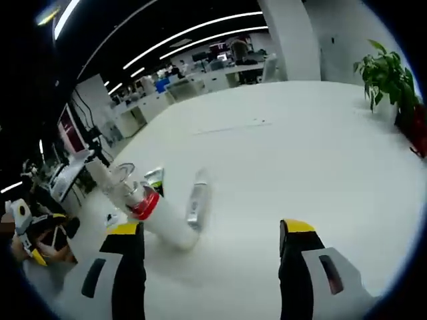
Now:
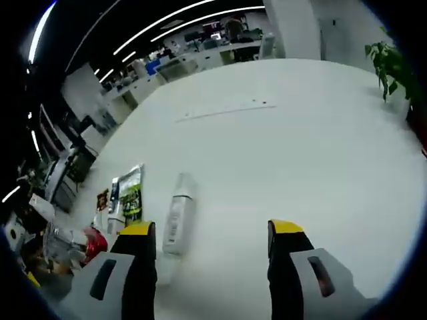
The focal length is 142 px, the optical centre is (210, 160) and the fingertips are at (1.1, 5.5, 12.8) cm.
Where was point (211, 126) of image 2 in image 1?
[220, 139]
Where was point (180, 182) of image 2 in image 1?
[198, 176]
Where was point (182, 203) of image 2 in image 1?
[201, 189]
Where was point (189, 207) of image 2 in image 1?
[206, 193]
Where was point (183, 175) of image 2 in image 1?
[201, 171]
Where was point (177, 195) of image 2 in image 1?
[197, 183]
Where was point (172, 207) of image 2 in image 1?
[192, 193]
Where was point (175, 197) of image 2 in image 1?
[195, 184]
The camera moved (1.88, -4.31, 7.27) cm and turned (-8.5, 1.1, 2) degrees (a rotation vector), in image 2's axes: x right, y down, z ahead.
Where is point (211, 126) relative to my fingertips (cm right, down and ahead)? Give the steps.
In image 1: (220, 139)
Lens distortion: small
Corrected for the turn = (220, 139) rotated by (8.5, -1.1, -2) degrees = (216, 117)
Parallax in y = 117 - 126 = -9 px, too small to triangulate
Estimated depth ≈ 33.3 cm
Right of the camera ≈ 0.1 cm
Down from the camera ≈ -8.3 cm
From the fingertips = (right, down, depth) - fingertips = (0.1, -8.3, 33.3) - (1.1, 5.5, 12.8) = (-1.0, -13.8, 20.5) cm
Would the fingertips close on that exact spot? no
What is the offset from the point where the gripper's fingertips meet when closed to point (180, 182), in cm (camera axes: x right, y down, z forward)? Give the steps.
In image 1: (198, 176)
Lens distortion: small
Corrected for the turn = (198, 176) rotated by (8.5, -1.1, -2) degrees = (196, 155)
Parallax in y = 155 - 182 = -27 px
Pixels from centre = 155 - 160 = -5 px
Depth = (focal length × move down - pixels from centre × move ahead) / parallax = (142 × (-4.31) - (-5) × 7.27) / (-27) = (-612.02 - (-36.35)) / (-27) = -575.67 / (-27) = 21.3 cm
Right of the camera ≈ -4.7 cm
Down from the camera ≈ 3.3 cm
From the fingertips = (right, down, depth) - fingertips = (-4.7, 3.3, 21.3) - (1.1, 5.5, 12.8) = (-5.8, -2.2, 8.5) cm
Would the fingertips close on that exact spot? no
